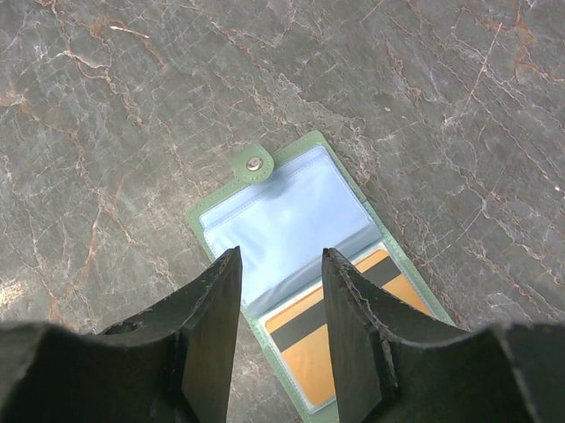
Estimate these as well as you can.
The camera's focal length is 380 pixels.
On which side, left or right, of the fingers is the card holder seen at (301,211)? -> Confirmed: right.
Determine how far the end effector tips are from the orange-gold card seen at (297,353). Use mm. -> Around 99 mm, I'd say.
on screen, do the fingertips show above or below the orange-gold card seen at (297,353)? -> In the picture, the fingertips are above the orange-gold card seen at (297,353).
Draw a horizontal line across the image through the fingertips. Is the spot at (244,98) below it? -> No.
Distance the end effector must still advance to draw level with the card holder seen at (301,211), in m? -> The card holder seen at (301,211): 0.069 m.
